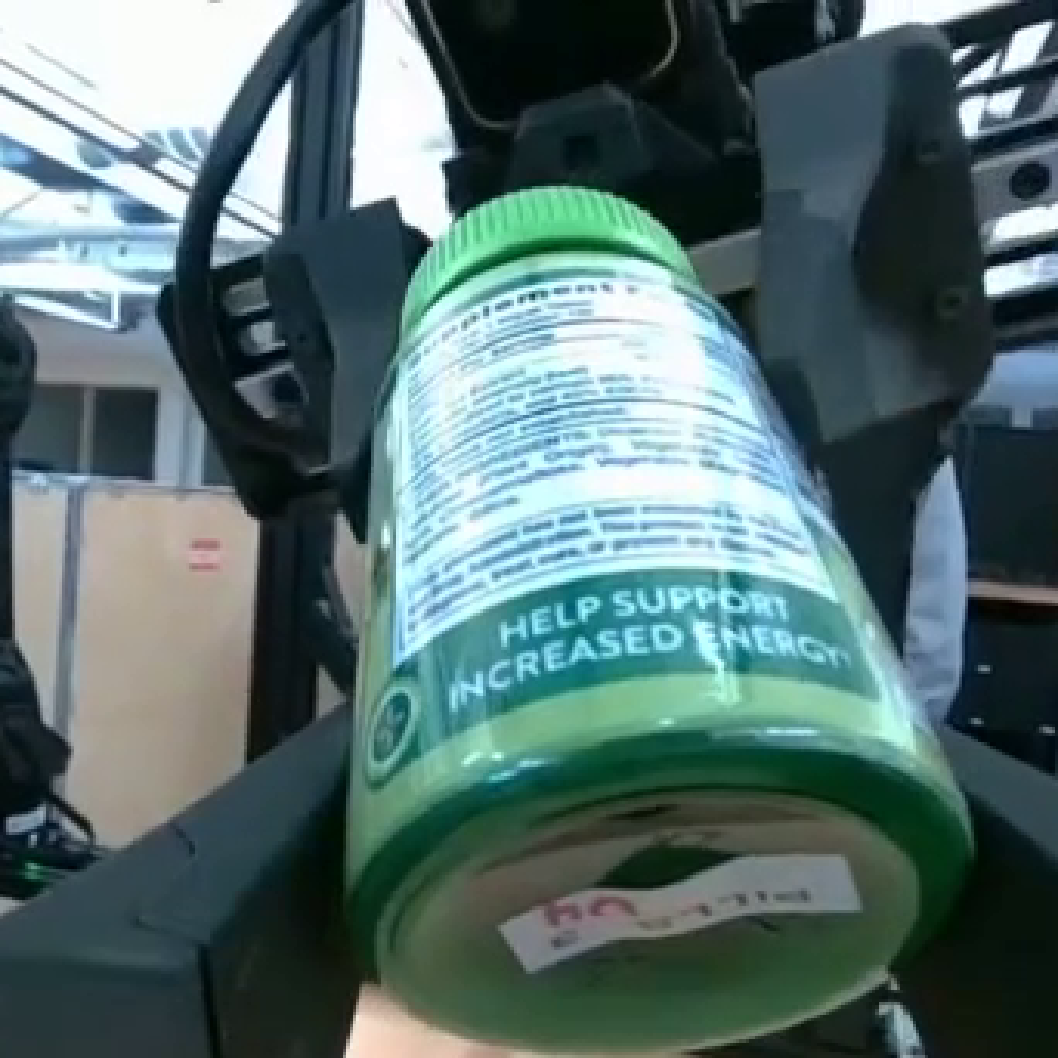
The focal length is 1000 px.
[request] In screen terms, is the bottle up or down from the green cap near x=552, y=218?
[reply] down
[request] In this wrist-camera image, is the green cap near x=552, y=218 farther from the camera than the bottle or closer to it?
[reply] farther
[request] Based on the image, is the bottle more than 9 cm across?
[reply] nope
